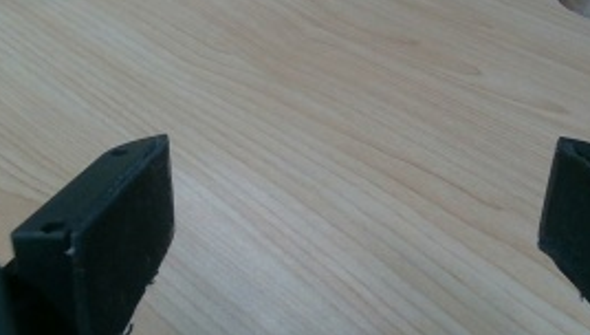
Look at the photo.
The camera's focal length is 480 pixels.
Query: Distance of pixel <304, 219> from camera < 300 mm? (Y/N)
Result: Y
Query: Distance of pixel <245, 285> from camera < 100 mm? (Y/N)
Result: N
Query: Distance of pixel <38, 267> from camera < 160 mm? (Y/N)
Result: Y
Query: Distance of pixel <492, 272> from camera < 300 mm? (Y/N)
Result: Y
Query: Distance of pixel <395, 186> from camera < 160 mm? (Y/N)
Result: N
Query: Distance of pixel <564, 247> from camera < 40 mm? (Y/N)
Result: N
